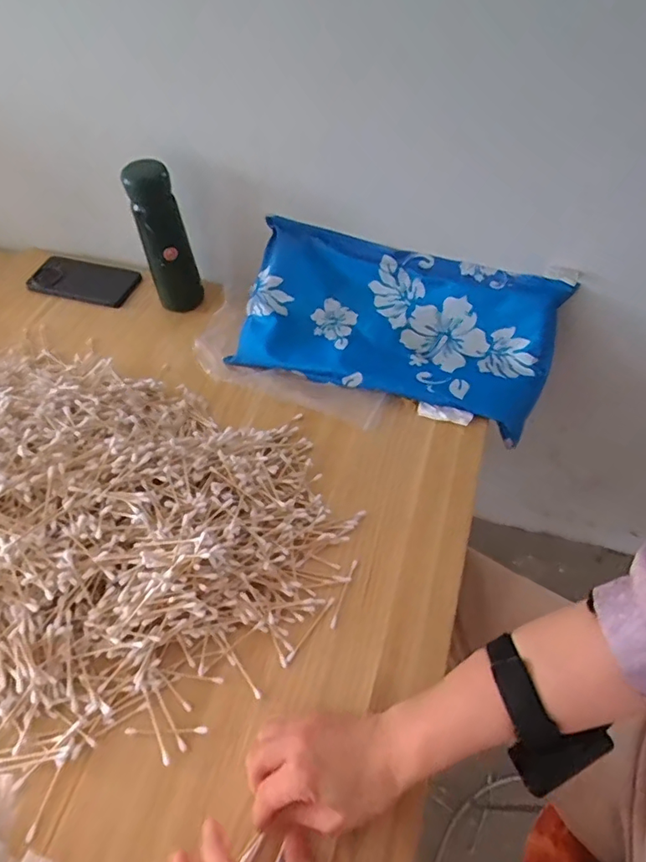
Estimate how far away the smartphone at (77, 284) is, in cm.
75.6
